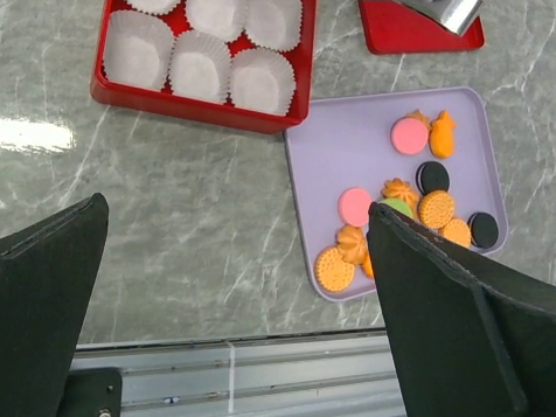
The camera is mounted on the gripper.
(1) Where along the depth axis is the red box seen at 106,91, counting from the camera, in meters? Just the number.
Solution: 0.387
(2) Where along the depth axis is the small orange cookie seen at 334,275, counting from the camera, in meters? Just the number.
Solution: 0.487
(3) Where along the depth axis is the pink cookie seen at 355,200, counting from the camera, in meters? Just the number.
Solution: 0.517
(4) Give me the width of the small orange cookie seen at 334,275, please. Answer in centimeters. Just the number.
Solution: 4.7
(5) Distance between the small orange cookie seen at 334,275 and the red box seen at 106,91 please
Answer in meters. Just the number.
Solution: 0.296
